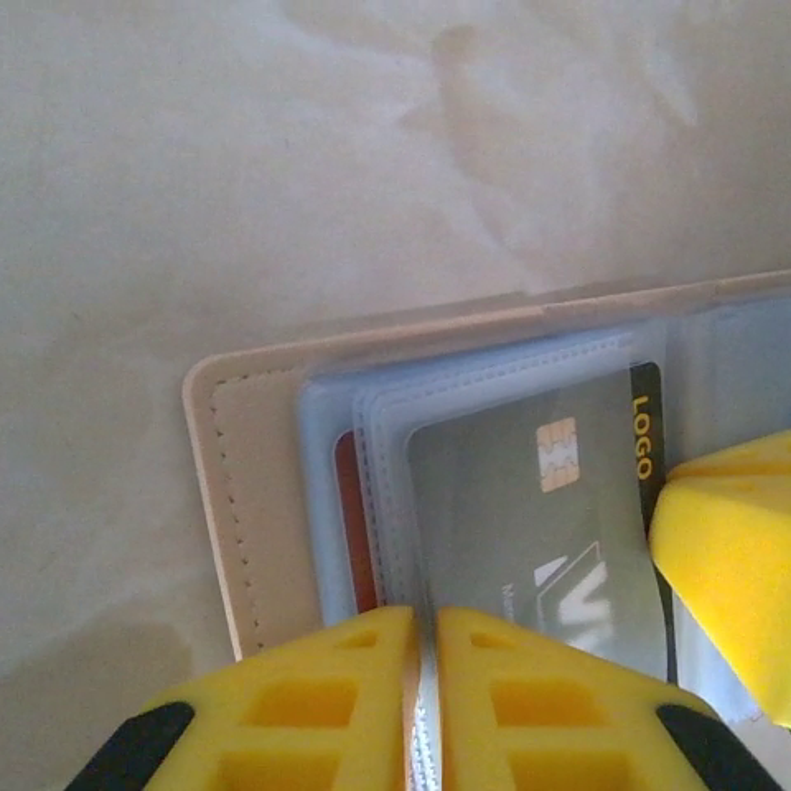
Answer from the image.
Q: Please say if the top credit card @ (511,495) is on the left or right of the tool.
A: Right.
Q: Is the card holder @ (239,495) less than 72 millimeters away from the gripper tips or not? Yes or no?
A: Yes.
Q: How much does the wrist need to advance for the fingertips to be even with the top credit card @ (511,495)?
A: 17 millimeters.
Q: My hand camera: how far up or down to the top credit card @ (511,495) from my aim?
A: Up 13 millimeters.
